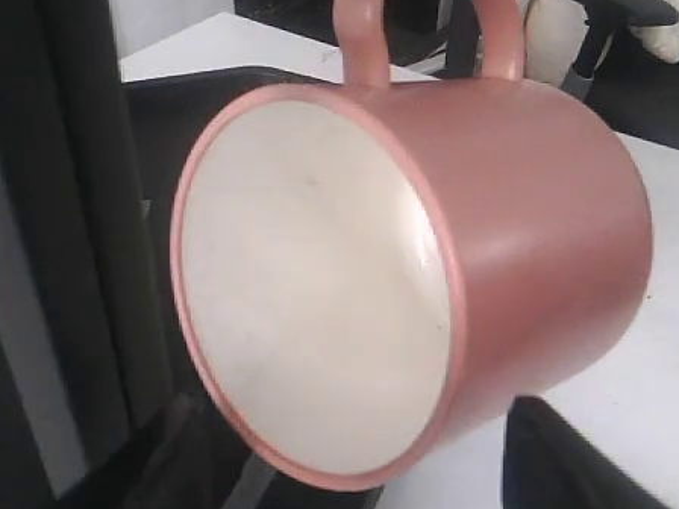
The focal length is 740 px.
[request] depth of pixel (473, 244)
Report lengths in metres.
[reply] I'd estimate 0.139 metres.
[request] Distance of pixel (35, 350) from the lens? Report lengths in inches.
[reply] Close to 3.7 inches.
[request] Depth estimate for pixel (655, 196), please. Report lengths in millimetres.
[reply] About 587 millimetres from the camera.
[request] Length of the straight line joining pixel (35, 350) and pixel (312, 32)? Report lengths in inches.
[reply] About 85.8 inches apart.
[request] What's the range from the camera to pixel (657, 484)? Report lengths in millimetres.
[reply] About 381 millimetres.
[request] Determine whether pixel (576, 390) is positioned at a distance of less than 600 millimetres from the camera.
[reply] Yes.
